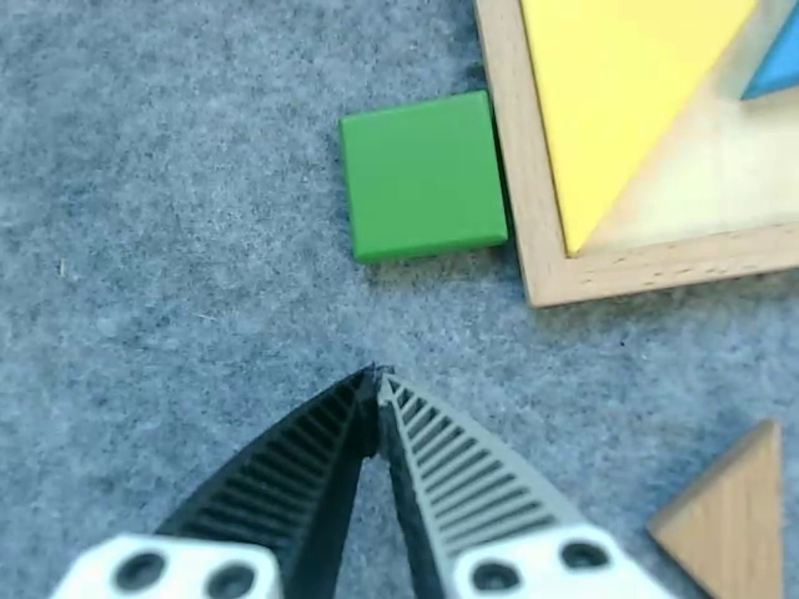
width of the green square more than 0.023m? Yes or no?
yes
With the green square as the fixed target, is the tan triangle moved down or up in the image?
up
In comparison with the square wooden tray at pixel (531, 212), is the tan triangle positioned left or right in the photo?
right
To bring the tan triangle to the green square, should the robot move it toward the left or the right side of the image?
left
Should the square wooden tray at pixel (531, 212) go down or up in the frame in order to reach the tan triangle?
down
